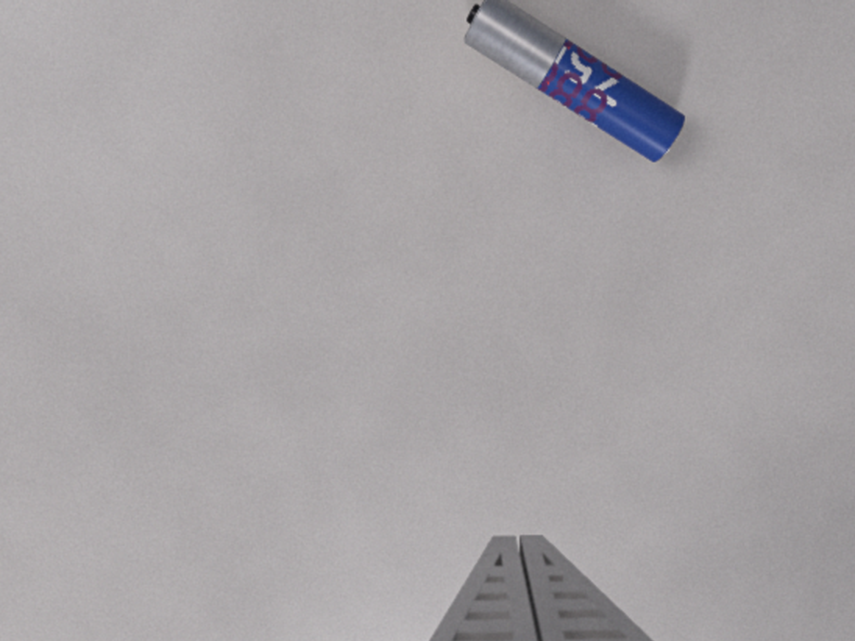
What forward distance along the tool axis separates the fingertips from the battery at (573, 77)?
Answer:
5.3 cm
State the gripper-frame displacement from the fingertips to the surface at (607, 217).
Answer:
Right: 2.3 cm, then up: 4.7 cm, then forward: 6.4 cm
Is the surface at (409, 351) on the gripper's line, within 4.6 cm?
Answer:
Yep
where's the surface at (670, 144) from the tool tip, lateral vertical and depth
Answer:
Right: 3.3 cm, then up: 6.2 cm, then forward: 5.3 cm
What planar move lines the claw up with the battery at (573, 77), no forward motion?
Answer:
Right: 1.4 cm, then up: 7.4 cm
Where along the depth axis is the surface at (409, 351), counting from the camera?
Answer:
18.0 cm
